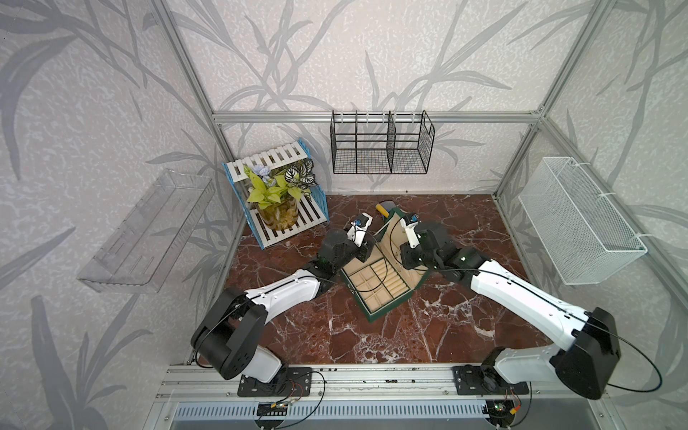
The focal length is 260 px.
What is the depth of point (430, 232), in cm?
58.9
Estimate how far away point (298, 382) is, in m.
0.741
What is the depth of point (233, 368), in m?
0.434
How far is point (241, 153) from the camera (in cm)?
110.1
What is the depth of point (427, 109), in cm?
96.9
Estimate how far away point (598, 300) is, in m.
0.759
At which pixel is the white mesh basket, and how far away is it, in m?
(587, 241), 0.643 m
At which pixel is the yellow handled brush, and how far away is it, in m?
(384, 207), 1.154 m
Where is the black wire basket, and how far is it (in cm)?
(361, 143), 108.1 cm
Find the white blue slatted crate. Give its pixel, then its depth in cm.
(313, 210), 114.2 cm
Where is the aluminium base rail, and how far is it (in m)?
(395, 397), 0.735 m
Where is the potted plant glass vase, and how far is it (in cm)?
(276, 194), 88.1 cm
